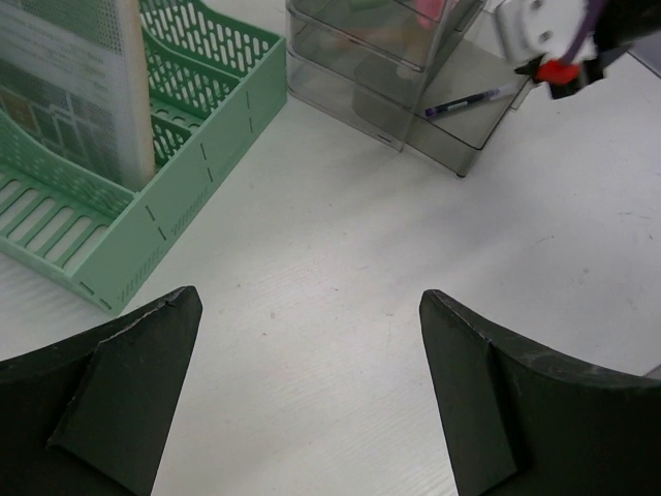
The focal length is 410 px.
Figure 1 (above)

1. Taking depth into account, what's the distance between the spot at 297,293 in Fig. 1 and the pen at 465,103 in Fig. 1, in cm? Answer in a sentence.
From the spot at 297,293 in Fig. 1 to the pen at 465,103 in Fig. 1 it is 33.4 centimetres.
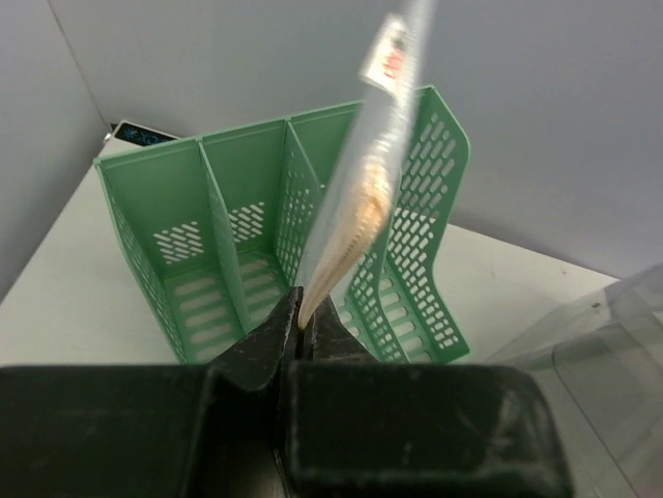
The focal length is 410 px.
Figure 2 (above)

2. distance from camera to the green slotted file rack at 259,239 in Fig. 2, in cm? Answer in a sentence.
The camera depth at the green slotted file rack at 259,239 in Fig. 2 is 55.6 centimetres.
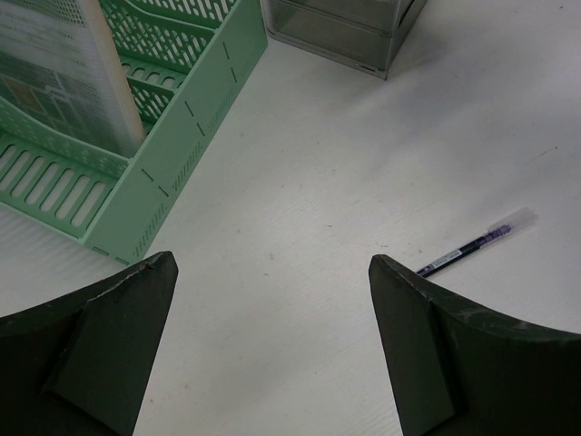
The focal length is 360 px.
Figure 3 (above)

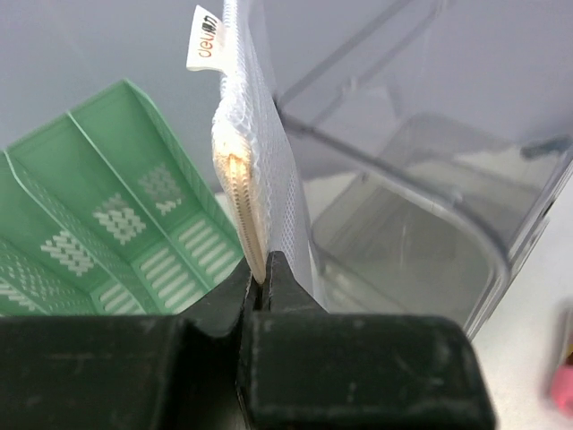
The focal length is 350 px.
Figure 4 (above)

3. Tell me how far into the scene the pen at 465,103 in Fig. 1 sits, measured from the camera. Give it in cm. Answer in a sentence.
The pen at 465,103 in Fig. 1 has a depth from the camera of 51.8 centimetres.
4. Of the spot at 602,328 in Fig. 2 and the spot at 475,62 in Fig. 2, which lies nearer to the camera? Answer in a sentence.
Between the spot at 475,62 in Fig. 2 and the spot at 602,328 in Fig. 2, the nearer to the camera turns out to be the spot at 602,328 in Fig. 2.
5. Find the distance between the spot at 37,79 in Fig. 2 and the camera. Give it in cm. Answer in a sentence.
Along the camera's viewing axis, the spot at 37,79 in Fig. 2 is 49.9 centimetres out.
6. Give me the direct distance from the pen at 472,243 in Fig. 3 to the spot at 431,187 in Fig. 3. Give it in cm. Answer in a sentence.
A string stretched from the pen at 472,243 in Fig. 3 to the spot at 431,187 in Fig. 3 would measure 6.9 centimetres.
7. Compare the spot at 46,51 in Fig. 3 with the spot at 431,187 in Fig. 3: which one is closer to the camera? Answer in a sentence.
Between the spot at 431,187 in Fig. 3 and the spot at 46,51 in Fig. 3, the nearer to the camera turns out to be the spot at 46,51 in Fig. 3.
